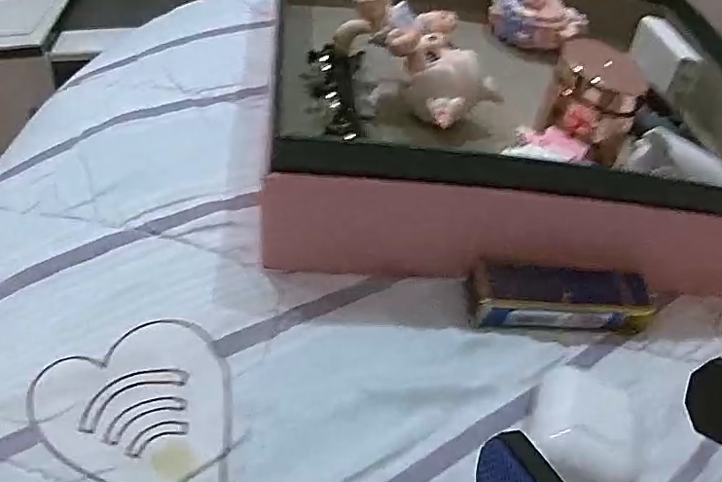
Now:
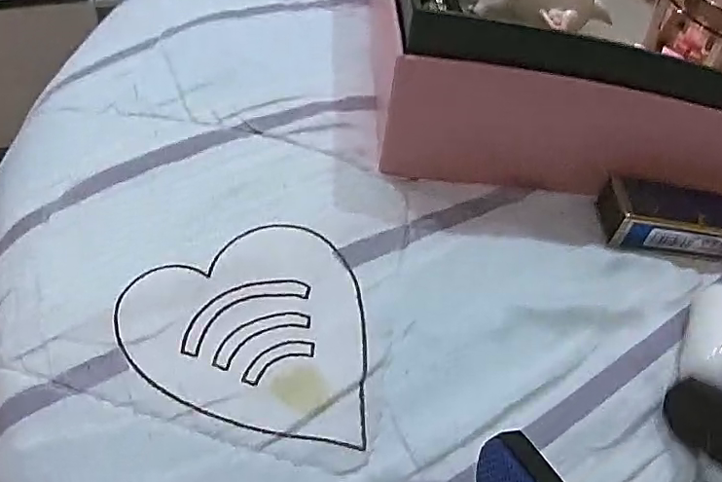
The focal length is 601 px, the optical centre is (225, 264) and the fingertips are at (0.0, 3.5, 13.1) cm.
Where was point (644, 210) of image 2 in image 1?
[503, 294]
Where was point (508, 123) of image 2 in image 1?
[371, 224]
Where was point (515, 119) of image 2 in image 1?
[376, 221]
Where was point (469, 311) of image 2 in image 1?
[325, 393]
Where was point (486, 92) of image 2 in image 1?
[346, 202]
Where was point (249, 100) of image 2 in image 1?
[151, 202]
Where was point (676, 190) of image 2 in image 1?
[544, 270]
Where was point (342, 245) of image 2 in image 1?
[217, 338]
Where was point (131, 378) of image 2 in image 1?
[41, 450]
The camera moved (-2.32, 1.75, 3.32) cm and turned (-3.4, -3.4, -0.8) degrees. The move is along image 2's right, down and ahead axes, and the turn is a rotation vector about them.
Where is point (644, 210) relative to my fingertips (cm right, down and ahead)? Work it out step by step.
Match in image 1: (503, 294)
Lens distortion: too large to triangulate
Depth ≈ 15.6 cm
Right of the camera ≈ 13.3 cm
Down from the camera ≈ -1.7 cm
Offset = (right, down, depth) − fingertips = (13.3, -1.7, 15.6) − (0.0, 3.5, 13.1) = (13.3, -5.2, 2.5) cm
Between the fingers? no
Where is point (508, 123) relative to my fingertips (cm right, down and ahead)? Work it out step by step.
Match in image 1: (371, 224)
Lens distortion: too large to triangulate
Depth ≈ 16.2 cm
Right of the camera ≈ 8.5 cm
Down from the camera ≈ -4.2 cm
Offset = (right, down, depth) − fingertips = (8.5, -4.2, 16.2) − (0.0, 3.5, 13.1) = (8.5, -7.7, 3.1) cm
Between the fingers? no
